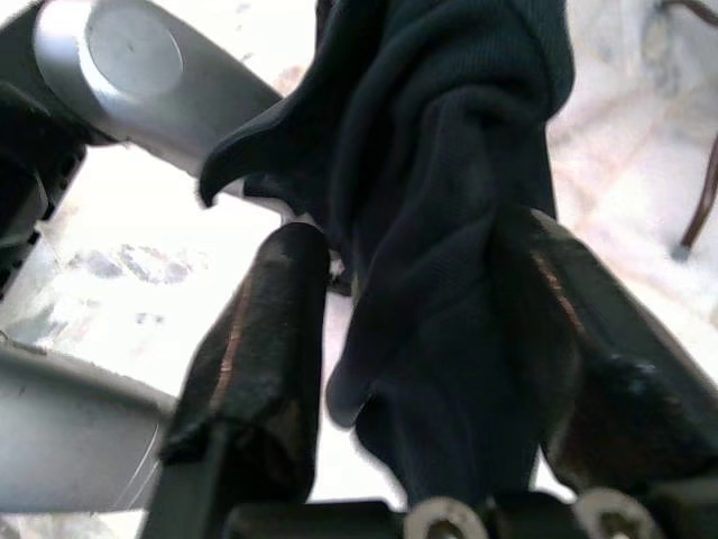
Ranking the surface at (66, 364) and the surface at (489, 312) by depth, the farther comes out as the surface at (66, 364).
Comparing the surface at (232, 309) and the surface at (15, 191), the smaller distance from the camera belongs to the surface at (232, 309).
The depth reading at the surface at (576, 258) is 2.7 inches.
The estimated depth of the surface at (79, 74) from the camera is 10.4 inches.
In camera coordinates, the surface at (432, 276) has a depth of 3.5 inches.
